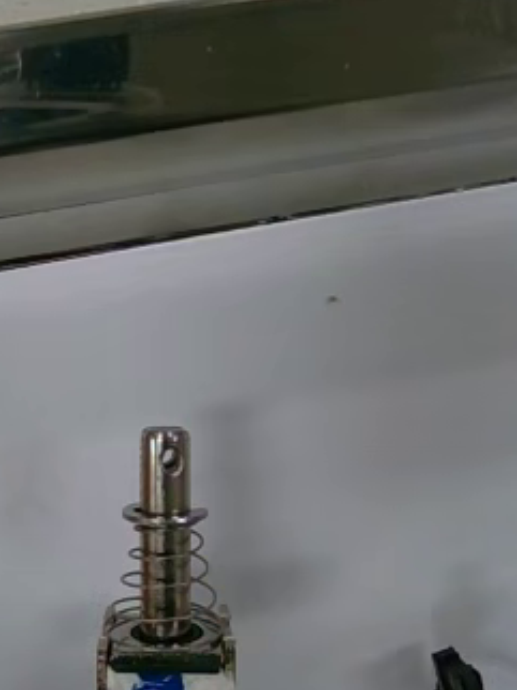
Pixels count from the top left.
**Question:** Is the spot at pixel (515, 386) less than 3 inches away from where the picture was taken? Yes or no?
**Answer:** no

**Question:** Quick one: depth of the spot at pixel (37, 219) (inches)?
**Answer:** 3.9 inches

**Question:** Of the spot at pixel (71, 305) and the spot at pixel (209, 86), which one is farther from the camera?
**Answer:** the spot at pixel (71, 305)

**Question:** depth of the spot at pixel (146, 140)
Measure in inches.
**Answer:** 3.3 inches

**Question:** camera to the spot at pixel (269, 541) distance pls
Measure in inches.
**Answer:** 4.8 inches

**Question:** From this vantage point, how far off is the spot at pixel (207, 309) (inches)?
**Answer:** 4.5 inches

